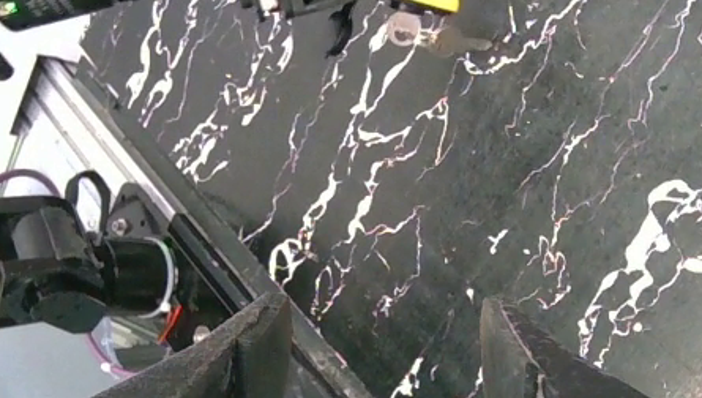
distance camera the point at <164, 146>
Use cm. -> 60.3 centimetres
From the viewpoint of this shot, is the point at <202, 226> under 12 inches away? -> No
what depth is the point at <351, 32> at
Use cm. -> 46.8 centimetres
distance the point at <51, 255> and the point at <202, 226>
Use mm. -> 121 millimetres
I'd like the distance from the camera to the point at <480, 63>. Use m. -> 0.402 metres
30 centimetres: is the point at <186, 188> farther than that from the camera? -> Yes
